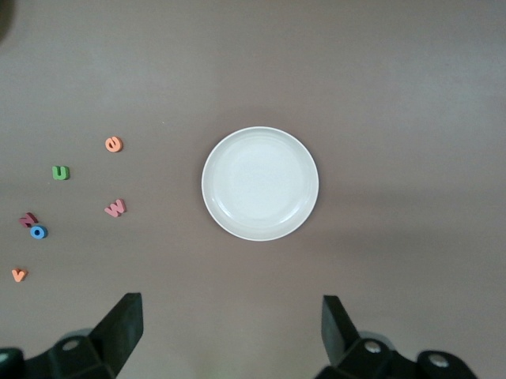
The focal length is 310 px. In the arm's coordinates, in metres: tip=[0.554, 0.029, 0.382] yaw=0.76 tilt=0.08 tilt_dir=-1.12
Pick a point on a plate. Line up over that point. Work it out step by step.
Plate: at (261, 174)
Where the gripper would land: (251, 183)
Gap right in the picture ≈ 0.016 m
Gap up in the picture ≈ 0.017 m
Picture right, in the arm's axes = (cos(yaw), sin(yaw)) = (cos(0.76), sin(0.76)) = (0.725, 0.689)
Picture up, in the arm's axes = (-sin(yaw), cos(yaw)) = (-0.689, 0.725)
Move = gap right · picture right + gap up · picture up = 0.016 · (0.725, 0.689) + 0.017 · (-0.689, 0.725) = (0.000, 0.023) m
Goal = tip + move = (0.554, 0.029) + (0.000, 0.023) = (0.554, 0.052) m
Distance to move = √(0.000² + 0.023²) = 0.023 m
Already lined up (within 0.02 m)? 0.023 ≥ 0.02, so no
